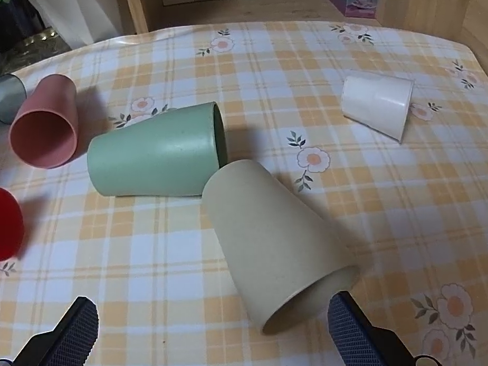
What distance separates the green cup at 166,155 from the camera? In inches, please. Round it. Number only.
9
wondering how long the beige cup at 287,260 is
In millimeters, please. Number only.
119
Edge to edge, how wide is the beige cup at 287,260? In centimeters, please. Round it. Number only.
6
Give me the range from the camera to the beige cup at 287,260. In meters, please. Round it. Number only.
0.17
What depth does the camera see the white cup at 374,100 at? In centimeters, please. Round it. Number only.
26
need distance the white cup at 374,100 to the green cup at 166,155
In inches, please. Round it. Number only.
8
